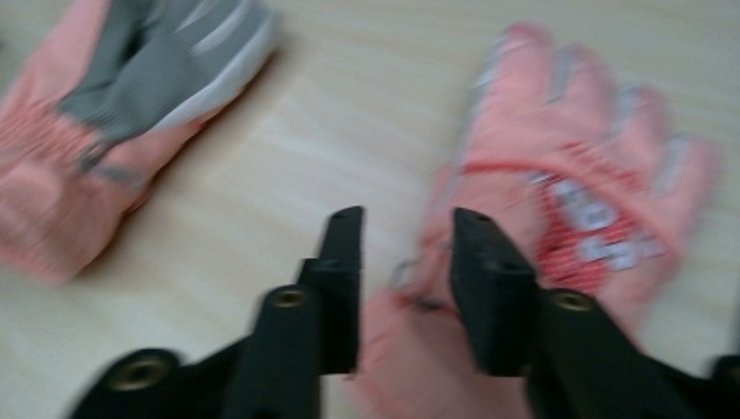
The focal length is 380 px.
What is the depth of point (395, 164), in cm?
20.2
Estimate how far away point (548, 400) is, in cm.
6.0
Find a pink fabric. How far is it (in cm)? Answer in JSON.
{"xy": [592, 189], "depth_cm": 13.8}
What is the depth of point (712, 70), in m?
0.202
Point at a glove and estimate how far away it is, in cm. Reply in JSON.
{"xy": [140, 65], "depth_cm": 20.1}
